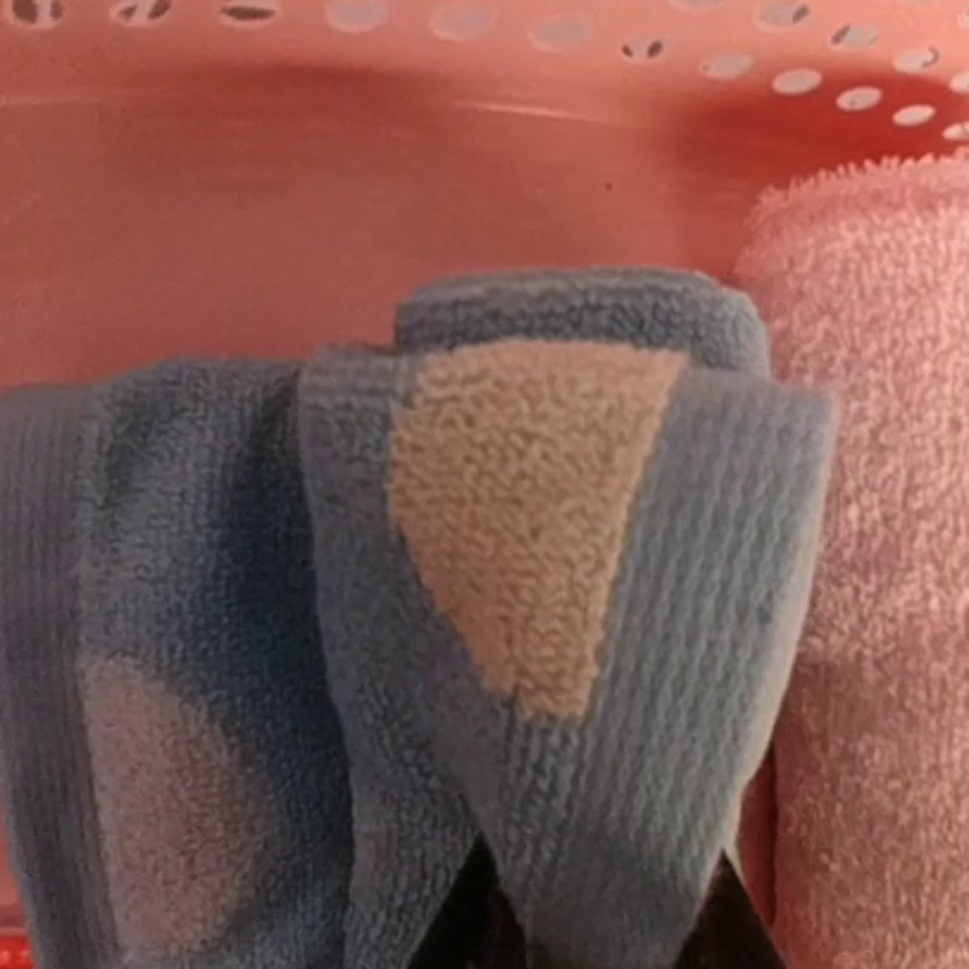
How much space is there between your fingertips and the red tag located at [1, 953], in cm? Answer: About 9.4 centimeters.
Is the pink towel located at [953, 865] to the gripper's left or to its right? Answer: Confirmed: right.
